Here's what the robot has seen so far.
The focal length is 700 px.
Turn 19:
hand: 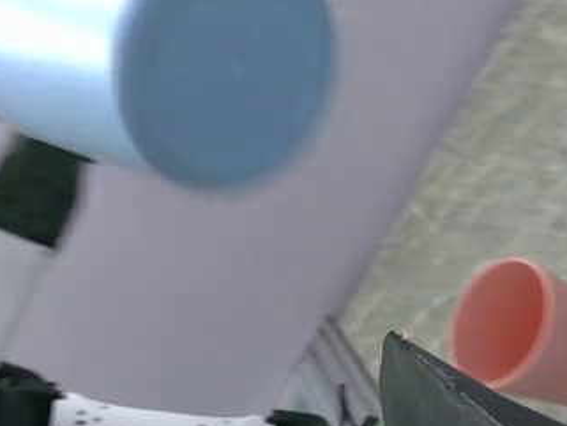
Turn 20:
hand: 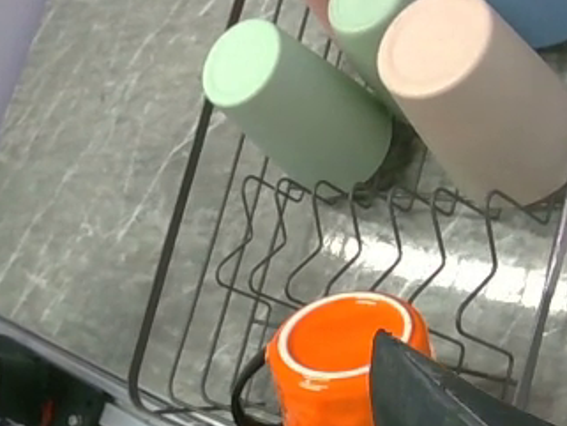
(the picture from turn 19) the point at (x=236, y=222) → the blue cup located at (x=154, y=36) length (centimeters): 68.4
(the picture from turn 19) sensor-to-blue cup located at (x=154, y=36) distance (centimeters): 15.9
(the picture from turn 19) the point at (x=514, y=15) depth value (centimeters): 81.0
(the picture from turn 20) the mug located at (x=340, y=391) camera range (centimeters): 33.3
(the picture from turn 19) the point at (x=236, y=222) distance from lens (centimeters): 84.0
